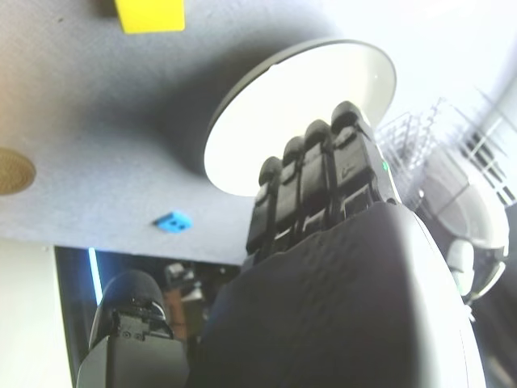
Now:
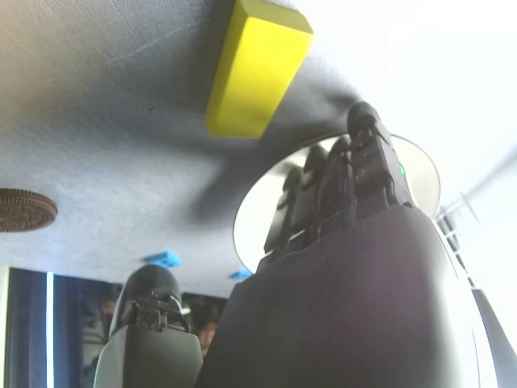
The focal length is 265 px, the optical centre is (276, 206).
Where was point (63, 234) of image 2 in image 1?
[58, 198]
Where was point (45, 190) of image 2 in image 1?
[13, 145]
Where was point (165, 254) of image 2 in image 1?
[171, 215]
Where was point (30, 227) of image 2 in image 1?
[16, 188]
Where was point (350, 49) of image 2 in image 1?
out of view
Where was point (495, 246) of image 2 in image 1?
out of view
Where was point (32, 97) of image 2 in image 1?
out of view
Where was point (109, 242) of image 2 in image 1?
[107, 203]
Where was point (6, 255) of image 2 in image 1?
[18, 229]
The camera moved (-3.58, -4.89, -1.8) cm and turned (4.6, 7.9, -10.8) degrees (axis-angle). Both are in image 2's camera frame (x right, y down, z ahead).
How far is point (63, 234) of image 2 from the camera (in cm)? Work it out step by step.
Same point in image 1: (58, 198)
Lens distortion: small
With the camera's turn undone = (58, 198) rotated by (-4.6, -7.9, 10.8) degrees = (-5, 170)
Parallax in x = -5 - 63 = -68 px
Pixels from centre = -5 - 276 = -281 px
Depth = (focal length * move right - pixels from centre * move ahead) / parallax = (265 * (-3.58) - (-281) * (-1.8)) / (-68) = (-948.7 - 505.8) / (-68) = -1454.5 / (-68) = 21.4 cm
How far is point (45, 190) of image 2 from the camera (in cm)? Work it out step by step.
Same point in image 1: (13, 145)
Lens distortion: too large to triangulate
Depth by eye: about 16.0 cm
